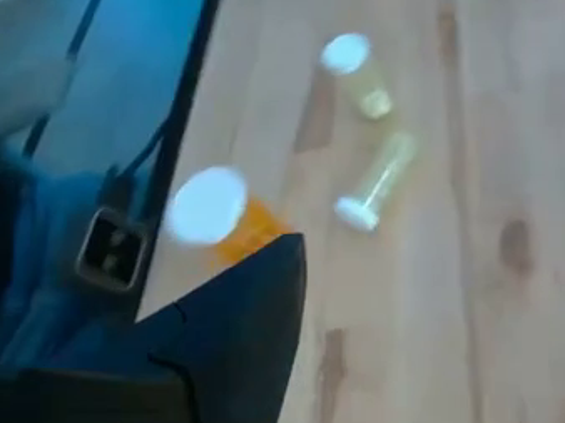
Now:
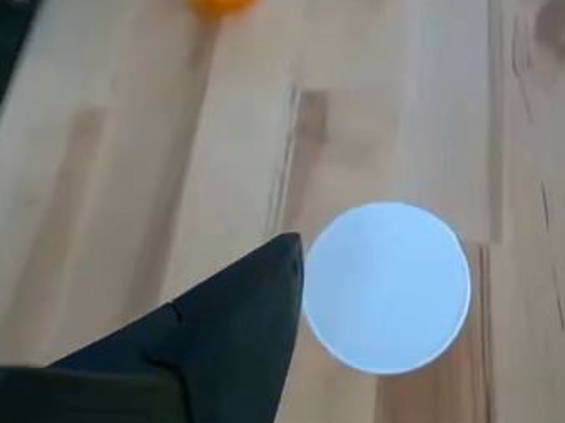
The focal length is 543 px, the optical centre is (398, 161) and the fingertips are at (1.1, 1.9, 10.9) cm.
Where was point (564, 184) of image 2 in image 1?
[537, 388]
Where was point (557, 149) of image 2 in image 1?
[526, 356]
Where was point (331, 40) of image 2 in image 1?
[342, 284]
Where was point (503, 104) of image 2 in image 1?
[477, 323]
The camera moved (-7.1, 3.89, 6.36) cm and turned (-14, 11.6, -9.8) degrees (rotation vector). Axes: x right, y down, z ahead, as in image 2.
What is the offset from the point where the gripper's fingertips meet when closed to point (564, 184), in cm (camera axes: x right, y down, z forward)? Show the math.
Match in image 1: (537, 388)
Lens distortion: small
Without the rotation = (537, 388) rotated by (14, -11.6, 9.8) degrees = (393, 250)
Shift in x = 393 - 564 = -171 px
Pixels from centre = 393 - 398 = -5 px
Depth = (focal length * move right - pixels from centre * move ahead) / shift = (543 * (-7.1) - (-5) * 6.36) / (-171) = (-3855.3 - (-31.8)) / (-171) = -3823.5 / (-171) = 22.4 cm
Right of the camera = (x - centre x) * depth / focal length = (564 - 398) * 22.4 / 543 = 6.8 cm
Down from the camera = (y - centre y) * depth / focal length = (184 - 161) * 22.4 / 543 = 0.9 cm
From the fingertips = (right, down, depth) - fingertips = (6.8, 0.9, 22.4) - (1.1, 1.9, 10.9) = (5.7, -1.0, 11.5) cm
If I closed now, would that point be between the fingertips? no
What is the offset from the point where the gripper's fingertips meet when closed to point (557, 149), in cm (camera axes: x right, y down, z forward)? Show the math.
Match in image 1: (526, 356)
Lens distortion: small
Without the rotation = (526, 356) rotated by (14, -11.6, 9.8) degrees = (389, 222)
Shift in x = 389 - 557 = -168 px
Pixels from centre = 389 - 398 = -9 px
Depth = (focal length * move right - pixels from centre * move ahead) / shift = (543 * (-7.1) - (-9) * 6.36) / (-168) = (-3855.3 - (-57.24)) / (-168) = -3798.06 / (-168) = 22.6 cm
Right of the camera = (x - centre x) * depth / focal length = (557 - 398) * 22.6 / 543 = 6.6 cm
Down from the camera = (y - centre y) * depth / focal length = (149 - 161) * 22.6 / 543 = -0.5 cm
From the fingertips = (right, down, depth) - fingertips = (6.6, -0.5, 22.6) - (1.1, 1.9, 10.9) = (5.5, -2.4, 11.7) cm
If I closed now, would that point be between the fingertips? no
